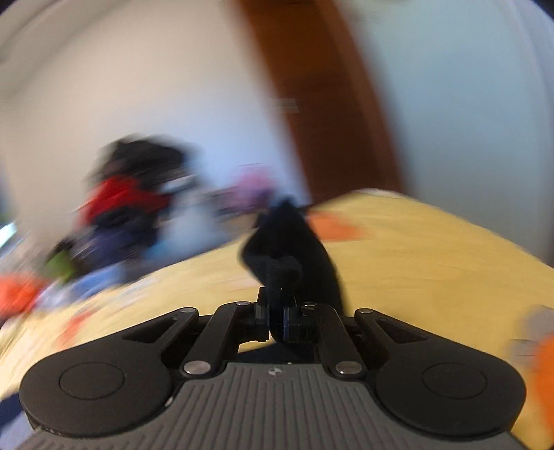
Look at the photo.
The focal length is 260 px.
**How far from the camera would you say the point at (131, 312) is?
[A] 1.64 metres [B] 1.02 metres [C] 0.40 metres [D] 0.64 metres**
[C]

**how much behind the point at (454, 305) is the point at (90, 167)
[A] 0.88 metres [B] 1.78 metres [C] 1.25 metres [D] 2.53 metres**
[B]

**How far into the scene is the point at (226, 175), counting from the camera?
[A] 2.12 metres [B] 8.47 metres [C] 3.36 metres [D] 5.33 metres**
[A]

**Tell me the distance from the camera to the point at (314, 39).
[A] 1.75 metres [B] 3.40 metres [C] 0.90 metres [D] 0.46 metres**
[A]

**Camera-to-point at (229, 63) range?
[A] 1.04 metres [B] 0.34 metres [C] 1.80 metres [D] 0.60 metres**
[C]

